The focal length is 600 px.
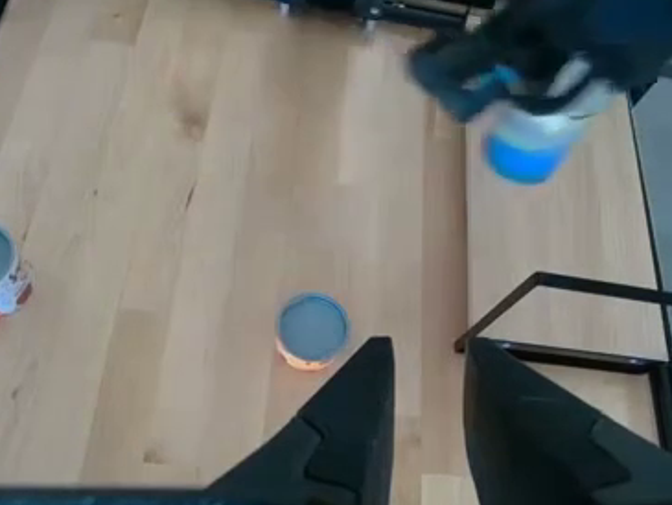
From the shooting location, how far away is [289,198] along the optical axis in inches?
24.30

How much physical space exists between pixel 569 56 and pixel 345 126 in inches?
14.37

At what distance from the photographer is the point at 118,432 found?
495 millimetres

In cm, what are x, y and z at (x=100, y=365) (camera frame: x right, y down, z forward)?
(-20.1, 9.7, 51.5)

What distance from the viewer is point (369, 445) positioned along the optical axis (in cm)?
6.7

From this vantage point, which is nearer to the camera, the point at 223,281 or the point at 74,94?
the point at 223,281

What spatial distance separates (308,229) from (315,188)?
0.049m

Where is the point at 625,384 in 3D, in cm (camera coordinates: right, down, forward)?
(29.1, 13.2, 58.2)

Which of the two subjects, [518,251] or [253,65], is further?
[253,65]

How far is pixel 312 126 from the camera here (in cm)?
66.1

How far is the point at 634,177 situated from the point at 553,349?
0.234 metres

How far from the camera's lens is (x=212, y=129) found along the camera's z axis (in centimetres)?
63.7

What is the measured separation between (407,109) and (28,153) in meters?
0.402

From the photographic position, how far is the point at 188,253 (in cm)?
57.3

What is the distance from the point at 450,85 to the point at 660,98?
2.053 metres

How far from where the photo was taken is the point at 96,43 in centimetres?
66.2

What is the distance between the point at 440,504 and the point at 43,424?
0.339 metres

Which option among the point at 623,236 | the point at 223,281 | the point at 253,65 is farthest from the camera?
the point at 253,65

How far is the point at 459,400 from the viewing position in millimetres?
551

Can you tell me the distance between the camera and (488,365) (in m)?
0.089

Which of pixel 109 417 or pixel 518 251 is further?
pixel 518 251

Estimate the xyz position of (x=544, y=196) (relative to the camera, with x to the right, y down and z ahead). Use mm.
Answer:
(218, -59, 614)

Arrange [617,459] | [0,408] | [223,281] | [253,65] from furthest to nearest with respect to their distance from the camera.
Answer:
1. [253,65]
2. [223,281]
3. [0,408]
4. [617,459]
